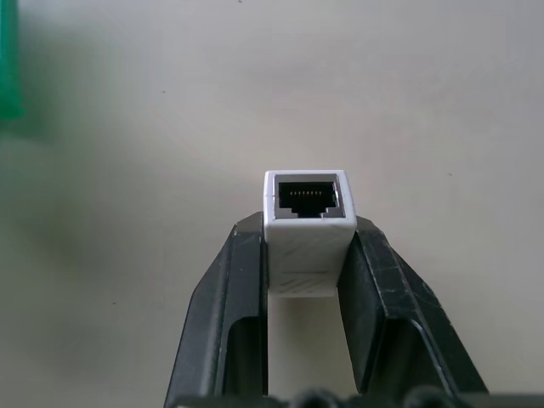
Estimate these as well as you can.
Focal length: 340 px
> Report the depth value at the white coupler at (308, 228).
7.5 centimeters.
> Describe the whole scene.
Two black gripper fingers hold a small white block with a network-style socket facing the camera. Behind it is a plain, pale greyish surface with a few tiny dark specks. Part of a green object shows at the upper left edge.
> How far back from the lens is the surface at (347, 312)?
7.9 centimeters.
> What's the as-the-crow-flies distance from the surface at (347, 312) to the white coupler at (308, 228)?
2.2 centimeters.
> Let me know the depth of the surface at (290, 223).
7.4 centimeters.
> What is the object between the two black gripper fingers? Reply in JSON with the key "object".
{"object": "white Ethernet coupler"}
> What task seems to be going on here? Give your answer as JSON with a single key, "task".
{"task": "gripping or holding a small network connector piece"}
